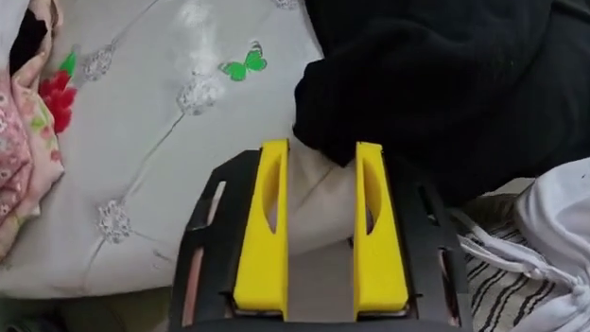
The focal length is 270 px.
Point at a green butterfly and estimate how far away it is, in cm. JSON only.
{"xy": [255, 61], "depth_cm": 20.0}
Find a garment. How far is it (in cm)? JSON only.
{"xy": [454, 26], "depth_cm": 20.7}
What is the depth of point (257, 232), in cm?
7.8
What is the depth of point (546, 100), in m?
0.215
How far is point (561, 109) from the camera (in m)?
0.219
